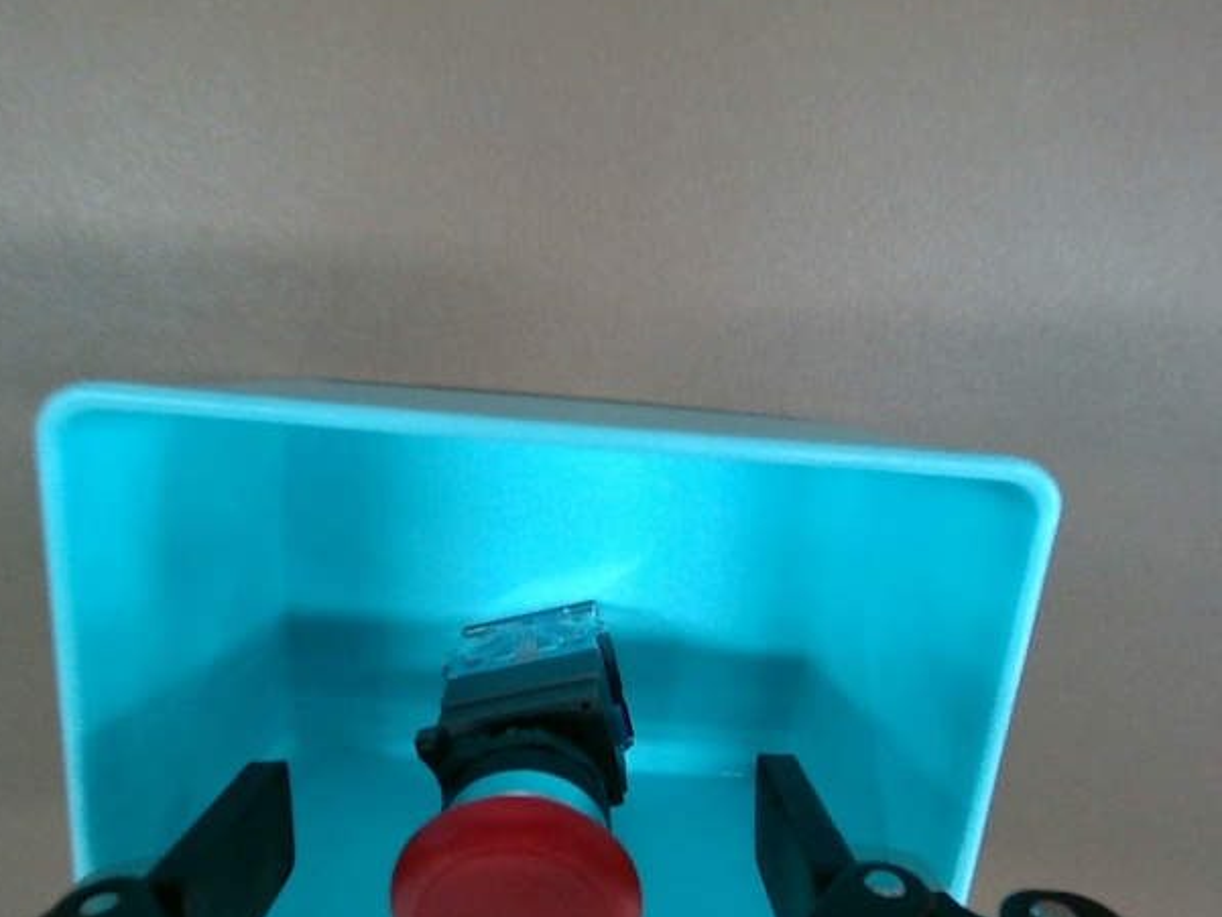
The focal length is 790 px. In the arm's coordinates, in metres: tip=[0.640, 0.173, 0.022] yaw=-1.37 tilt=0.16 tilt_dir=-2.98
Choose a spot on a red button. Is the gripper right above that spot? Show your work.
Red button: at (515, 893)
Where the gripper would land: (528, 776)
Offset right in the picture ≈ 0.001 m
Offset up in the picture ≈ 0.007 m (measured parallel to the ground, though from here the point appears below the landing spot)
Picture right, in the arm's axes = (cos(yaw), sin(yaw)) = (cos(-1.37), sin(-1.37)) = (0.199, -0.980)
Picture up, in the arm's axes = (-sin(yaw), cos(yaw)) = (0.980, 0.199)
Move = offset right × picture right + offset up × picture up = 0.001 × (0.199, -0.980) + 0.007 × (0.980, 0.199) = (0.007, 0.000) m
Target = tip + move = (0.640, 0.173) + (0.007, 0.000) = (0.647, 0.173) m
Length of the move = √(0.007² + 0.000²) = 0.007 m
Lined up (within 0.02 m)? 0.007 < 0.02, so yes
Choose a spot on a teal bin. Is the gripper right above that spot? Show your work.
Teal bin: at (533, 440)
Where the gripper would land: (528, 776)
Offset right in the picture ≈ 0.005 m
Offset up in the picture ≈ 0.075 m
Picture right, in the arm's axes = (cos(yaw), sin(yaw)) = (cos(-1.37), sin(-1.37)) = (0.199, -0.980)
Picture up, in the arm's axes = (-sin(yaw), cos(yaw)) = (0.980, 0.199)
Move = offset right × picture right + offset up × picture up = 0.005 × (0.199, -0.980) + 0.075 × (0.980, 0.199) = (0.074, 0.010) m
Target = tip + move = (0.640, 0.173) + (0.074, 0.010) = (0.714, 0.183) m
Length of the move = √(0.074² + 0.010²) = 0.075 m
Lined up (within 0.02 m)? 0.075 ≥ 0.02, so no
